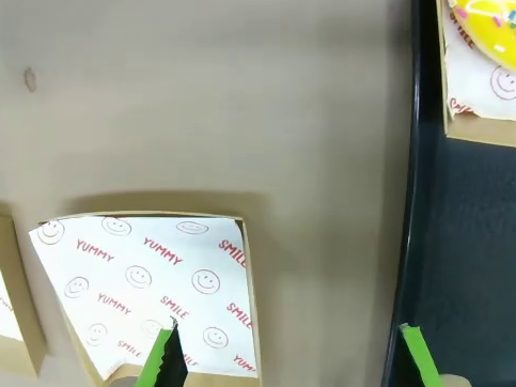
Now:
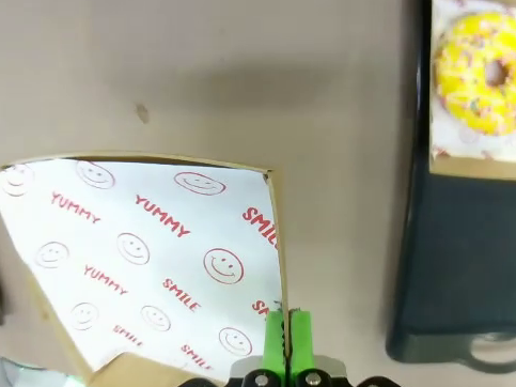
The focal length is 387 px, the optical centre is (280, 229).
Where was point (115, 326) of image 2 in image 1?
moved
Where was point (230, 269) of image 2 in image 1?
moved
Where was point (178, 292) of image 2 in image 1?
moved
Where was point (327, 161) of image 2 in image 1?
[275, 134]
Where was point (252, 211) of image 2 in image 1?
moved
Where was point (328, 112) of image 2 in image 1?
[273, 54]
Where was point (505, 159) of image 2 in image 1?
out of view
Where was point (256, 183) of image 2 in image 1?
moved
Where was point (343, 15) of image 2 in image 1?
out of view
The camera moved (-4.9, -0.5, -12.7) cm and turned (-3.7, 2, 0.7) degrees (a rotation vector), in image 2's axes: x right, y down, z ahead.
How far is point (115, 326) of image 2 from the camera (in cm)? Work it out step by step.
Same point in image 1: it moved, so can't triangulate
Estimated depth ≈ 18.0 cm
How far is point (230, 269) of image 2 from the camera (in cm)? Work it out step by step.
Same point in image 1: it moved, so can't triangulate
Estimated depth ≈ 14.6 cm
